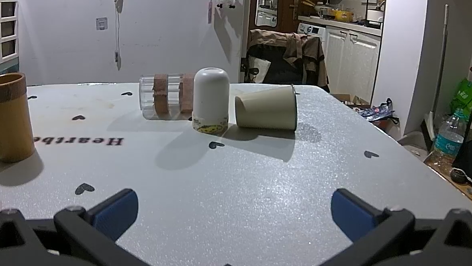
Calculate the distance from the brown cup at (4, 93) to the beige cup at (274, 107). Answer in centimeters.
Straight line: 42.4 centimeters.
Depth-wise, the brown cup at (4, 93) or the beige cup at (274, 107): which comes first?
The brown cup is nearer the lens.
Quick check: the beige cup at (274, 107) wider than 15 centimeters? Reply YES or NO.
NO
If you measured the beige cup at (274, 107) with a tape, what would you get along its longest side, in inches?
It measures roughly 4.1 inches.
